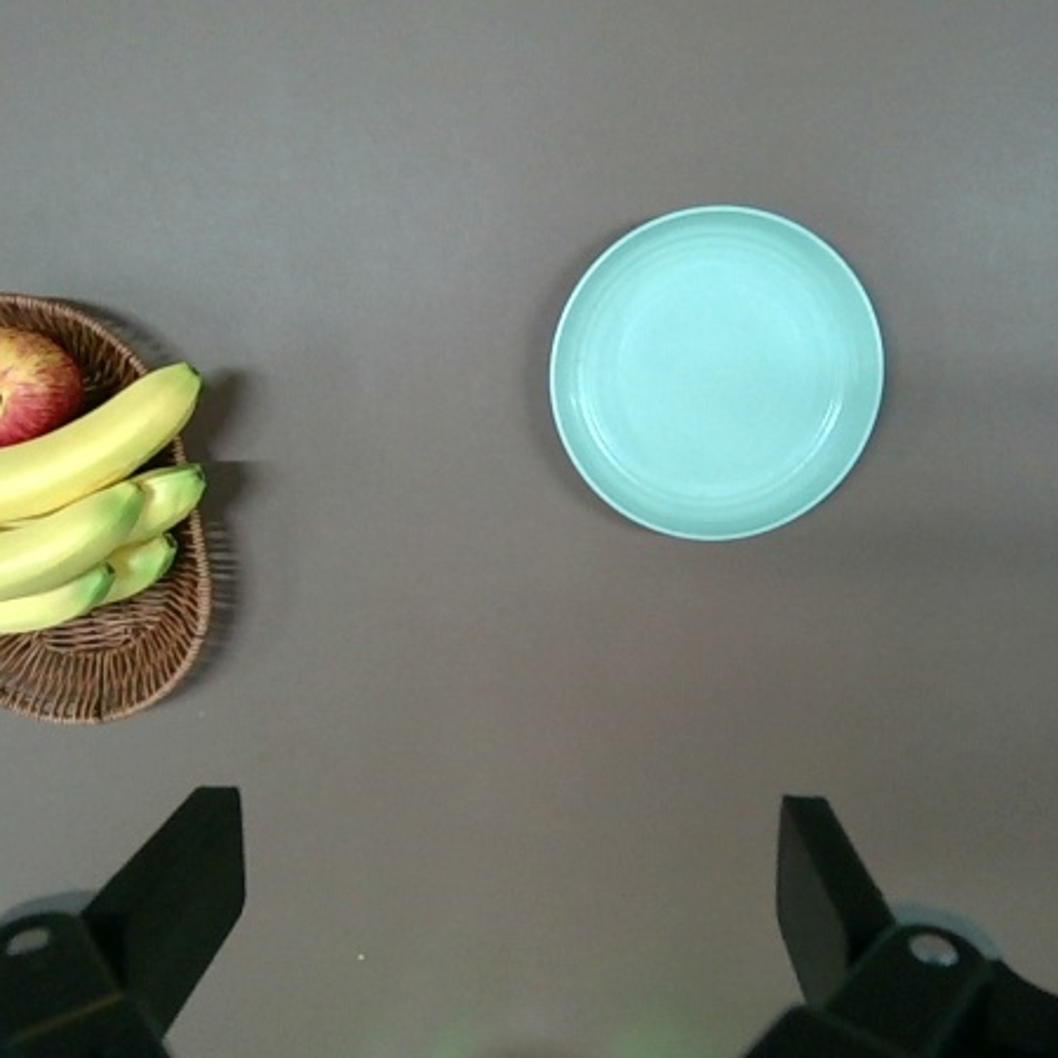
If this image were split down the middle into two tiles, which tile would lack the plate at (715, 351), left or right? Left
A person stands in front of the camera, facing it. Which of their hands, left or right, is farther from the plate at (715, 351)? Right
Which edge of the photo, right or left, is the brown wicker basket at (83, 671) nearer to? Left
